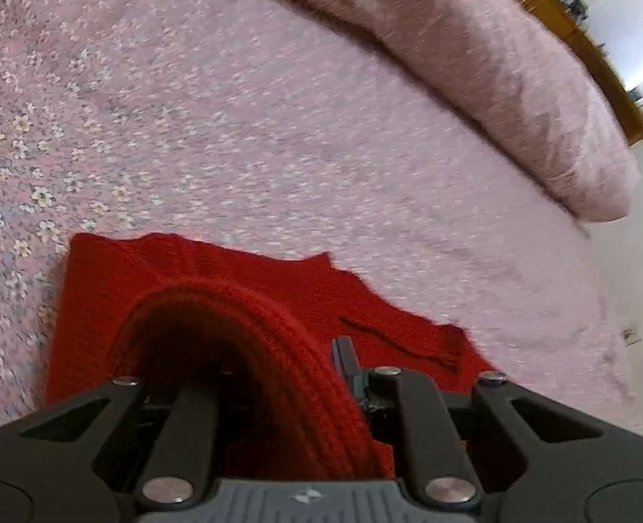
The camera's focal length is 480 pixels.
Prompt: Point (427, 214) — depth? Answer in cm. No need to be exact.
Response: 47

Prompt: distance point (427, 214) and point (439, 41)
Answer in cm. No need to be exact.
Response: 26

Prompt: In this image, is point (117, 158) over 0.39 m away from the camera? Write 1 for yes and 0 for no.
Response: 0

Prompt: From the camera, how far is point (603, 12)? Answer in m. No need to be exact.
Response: 2.13

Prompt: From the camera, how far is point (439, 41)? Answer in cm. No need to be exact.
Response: 56

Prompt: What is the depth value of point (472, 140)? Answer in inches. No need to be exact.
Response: 26

